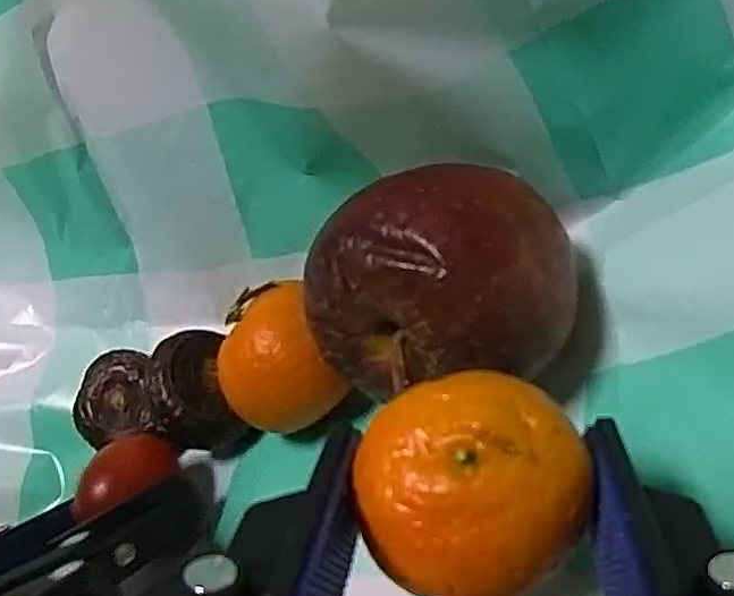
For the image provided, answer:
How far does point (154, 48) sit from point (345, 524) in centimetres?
16.5

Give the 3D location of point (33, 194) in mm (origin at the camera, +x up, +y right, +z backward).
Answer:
(40, -138, -263)

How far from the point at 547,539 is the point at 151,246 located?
198mm

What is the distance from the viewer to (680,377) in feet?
0.493

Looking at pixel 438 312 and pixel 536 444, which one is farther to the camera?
pixel 438 312

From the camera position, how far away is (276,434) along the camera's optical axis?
220 millimetres

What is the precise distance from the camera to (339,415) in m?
0.208

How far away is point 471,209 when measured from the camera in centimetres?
14.8

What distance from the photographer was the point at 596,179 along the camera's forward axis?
18.0 centimetres

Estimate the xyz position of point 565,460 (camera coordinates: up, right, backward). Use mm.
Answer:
(-24, 29, -100)

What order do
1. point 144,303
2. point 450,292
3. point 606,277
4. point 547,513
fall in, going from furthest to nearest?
point 144,303 > point 606,277 > point 450,292 > point 547,513

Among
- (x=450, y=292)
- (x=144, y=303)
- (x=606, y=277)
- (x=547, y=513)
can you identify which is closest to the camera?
(x=547, y=513)

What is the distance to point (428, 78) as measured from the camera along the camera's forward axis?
0.528ft

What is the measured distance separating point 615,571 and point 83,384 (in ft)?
0.677

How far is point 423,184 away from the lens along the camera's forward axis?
0.153 m

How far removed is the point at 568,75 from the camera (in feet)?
0.526

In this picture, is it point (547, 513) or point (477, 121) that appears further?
point (477, 121)

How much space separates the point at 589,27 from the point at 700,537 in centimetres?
12.3

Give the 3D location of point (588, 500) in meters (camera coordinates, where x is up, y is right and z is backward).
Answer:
(-0.031, 0.033, -0.101)

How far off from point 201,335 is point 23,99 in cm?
11.3

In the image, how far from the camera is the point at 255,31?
0.170 meters

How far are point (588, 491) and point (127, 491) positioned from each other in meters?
0.150

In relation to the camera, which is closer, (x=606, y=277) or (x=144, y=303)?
(x=606, y=277)
